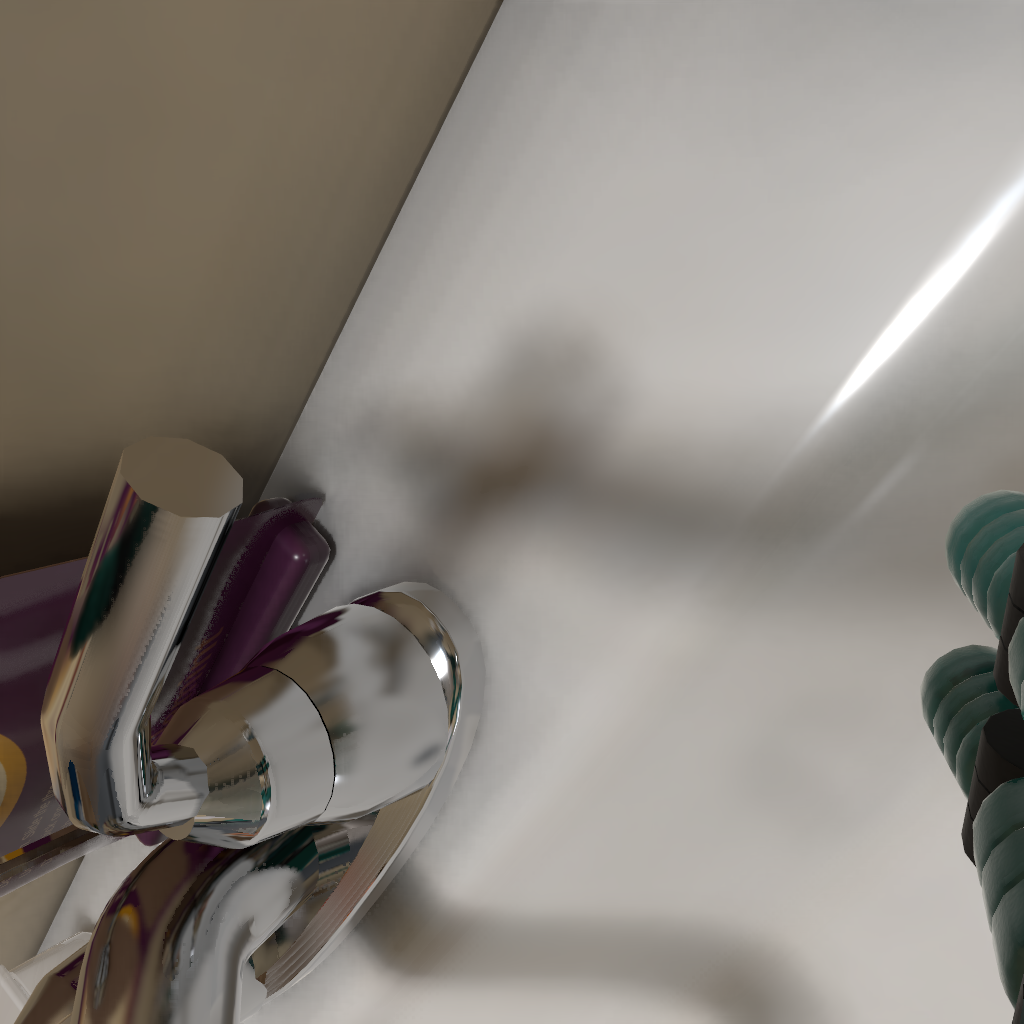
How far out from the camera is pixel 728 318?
167mm

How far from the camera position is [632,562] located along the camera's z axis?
0.19 m

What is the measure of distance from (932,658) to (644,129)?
0.405 ft

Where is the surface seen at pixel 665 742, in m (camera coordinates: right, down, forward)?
(0.033, 0.049, 0.203)

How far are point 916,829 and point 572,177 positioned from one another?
0.599 ft

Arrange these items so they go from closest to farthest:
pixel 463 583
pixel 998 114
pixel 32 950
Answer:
pixel 998 114, pixel 463 583, pixel 32 950

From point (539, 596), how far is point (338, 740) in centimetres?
5.0

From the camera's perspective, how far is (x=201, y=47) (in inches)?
5.74

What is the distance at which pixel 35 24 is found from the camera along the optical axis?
12.7 cm

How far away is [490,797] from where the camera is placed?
21.6cm

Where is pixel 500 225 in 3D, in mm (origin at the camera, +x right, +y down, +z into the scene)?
(-2, -58, 191)

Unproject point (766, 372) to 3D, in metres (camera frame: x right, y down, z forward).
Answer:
(0.044, -0.024, 0.165)

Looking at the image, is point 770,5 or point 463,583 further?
point 463,583

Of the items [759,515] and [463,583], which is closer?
[759,515]

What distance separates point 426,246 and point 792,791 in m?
0.15

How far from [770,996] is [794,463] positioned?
0.19 metres

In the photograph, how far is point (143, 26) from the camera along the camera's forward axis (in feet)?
0.45

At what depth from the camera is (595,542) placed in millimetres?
190

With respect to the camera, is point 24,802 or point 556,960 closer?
point 24,802

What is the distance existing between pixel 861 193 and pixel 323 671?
0.429 ft

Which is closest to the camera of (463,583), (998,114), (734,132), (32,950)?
(998,114)

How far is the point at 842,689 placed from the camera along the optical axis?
0.669 ft

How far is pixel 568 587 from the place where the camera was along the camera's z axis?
0.641 feet
